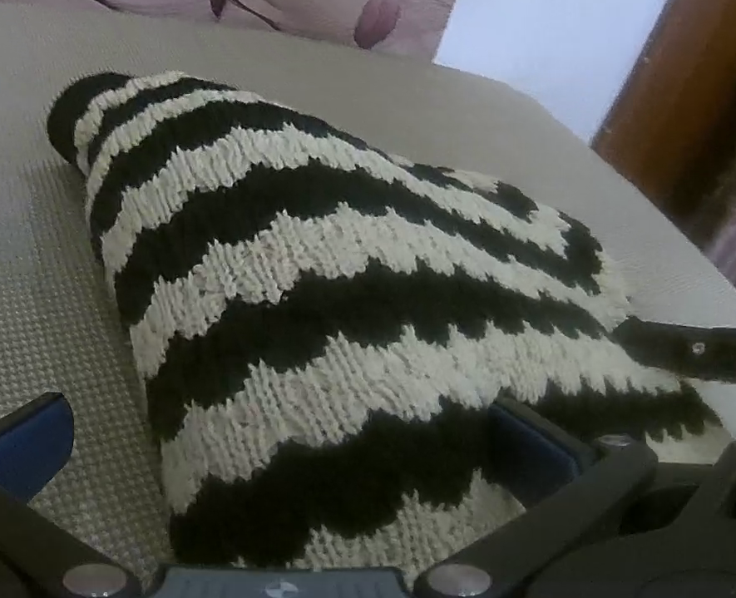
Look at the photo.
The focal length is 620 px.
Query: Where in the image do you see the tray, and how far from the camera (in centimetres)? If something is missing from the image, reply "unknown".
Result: unknown
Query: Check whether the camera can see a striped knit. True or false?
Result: True.
